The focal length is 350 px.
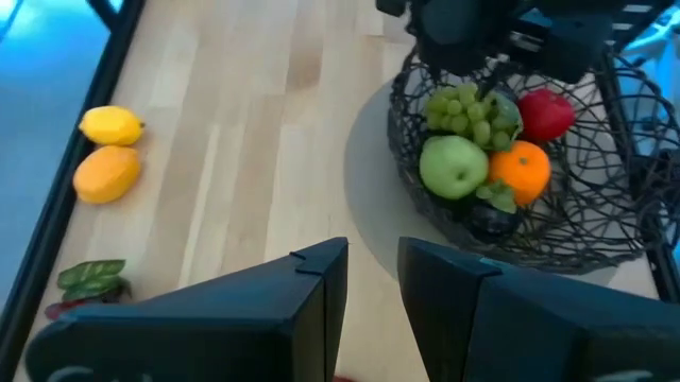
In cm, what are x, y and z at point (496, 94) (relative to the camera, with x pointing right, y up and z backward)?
(17.7, 11.5, -39.6)

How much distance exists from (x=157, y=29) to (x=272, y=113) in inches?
9.72

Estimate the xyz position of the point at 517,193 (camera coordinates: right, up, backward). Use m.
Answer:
(0.196, 0.000, -0.384)

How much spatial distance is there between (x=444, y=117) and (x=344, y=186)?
0.149 metres

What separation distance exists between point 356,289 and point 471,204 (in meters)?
0.160

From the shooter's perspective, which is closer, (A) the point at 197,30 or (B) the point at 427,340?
(B) the point at 427,340

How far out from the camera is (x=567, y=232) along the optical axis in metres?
0.413

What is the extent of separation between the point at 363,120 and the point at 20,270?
44.0 cm

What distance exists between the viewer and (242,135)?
46.8cm

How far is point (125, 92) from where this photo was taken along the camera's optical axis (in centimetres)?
48.7

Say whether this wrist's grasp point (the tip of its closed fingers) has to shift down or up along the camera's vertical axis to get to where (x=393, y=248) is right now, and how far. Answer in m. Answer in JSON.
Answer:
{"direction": "down", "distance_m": 0.047}

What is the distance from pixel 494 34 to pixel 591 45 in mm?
76

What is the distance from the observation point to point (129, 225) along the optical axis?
41.5cm

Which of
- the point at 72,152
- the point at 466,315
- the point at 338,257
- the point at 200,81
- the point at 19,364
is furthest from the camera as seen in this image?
the point at 200,81

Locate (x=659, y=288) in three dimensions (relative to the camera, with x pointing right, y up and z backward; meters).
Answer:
(0.378, -0.113, -0.407)

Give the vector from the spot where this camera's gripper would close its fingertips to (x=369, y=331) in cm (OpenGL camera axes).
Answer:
(1.8, -13.3, -26.8)

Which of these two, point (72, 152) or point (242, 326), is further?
point (72, 152)

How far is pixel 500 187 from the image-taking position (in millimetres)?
375

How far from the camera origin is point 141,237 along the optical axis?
0.410 metres

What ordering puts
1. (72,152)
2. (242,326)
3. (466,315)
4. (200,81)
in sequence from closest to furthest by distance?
(242,326) → (466,315) → (72,152) → (200,81)

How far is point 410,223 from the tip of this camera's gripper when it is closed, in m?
0.327

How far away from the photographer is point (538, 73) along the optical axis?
0.922ft

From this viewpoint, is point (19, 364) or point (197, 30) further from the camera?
point (197, 30)

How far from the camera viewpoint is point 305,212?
0.429 m

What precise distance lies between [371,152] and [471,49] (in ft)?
0.766

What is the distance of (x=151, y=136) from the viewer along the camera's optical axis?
463 millimetres

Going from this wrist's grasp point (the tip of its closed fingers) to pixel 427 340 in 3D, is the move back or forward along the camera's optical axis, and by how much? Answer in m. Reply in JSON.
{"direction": "back", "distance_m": 0.026}
